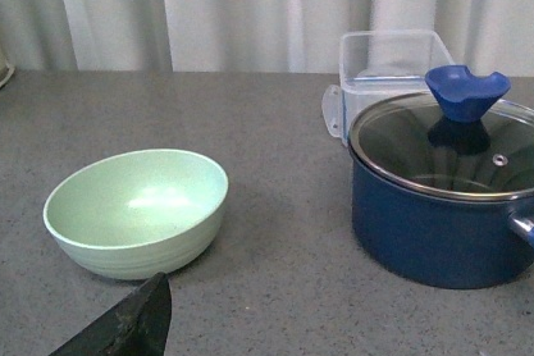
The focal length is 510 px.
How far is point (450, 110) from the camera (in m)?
0.365
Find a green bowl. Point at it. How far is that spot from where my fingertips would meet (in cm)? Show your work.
Where the fingertips would meet: at (368, 287), depth: about 10.0 cm
Green bowl: at (136, 214), depth: about 43.3 cm
Ahead = object depth - fingertip depth = 43.3 - 10.0 = 33.3 cm
Right of the fingertips: about -17.1 cm
Down from the fingertips: about 1.3 cm
Total distance = sqrt(ahead^2 + right^2 + down^2) = sqrt(33.3^2 + (-17.1)^2 + 1.3^2) = 37.5 cm
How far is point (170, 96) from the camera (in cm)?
68.8
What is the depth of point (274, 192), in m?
0.485
